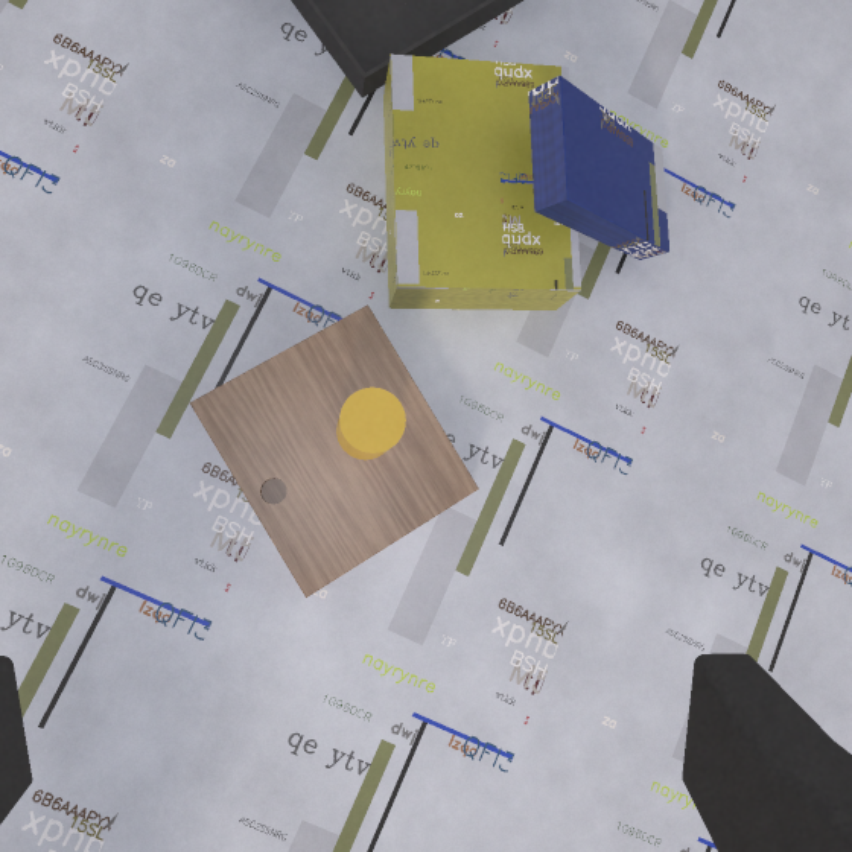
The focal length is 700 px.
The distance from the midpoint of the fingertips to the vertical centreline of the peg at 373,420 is 6.9 centimetres.
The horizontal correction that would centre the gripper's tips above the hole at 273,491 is 4.6 centimetres.
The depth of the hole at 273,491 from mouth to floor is 0.6 centimetres.
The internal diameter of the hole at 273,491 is 1.2 centimetres.
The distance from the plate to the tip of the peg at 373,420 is 4.4 centimetres.
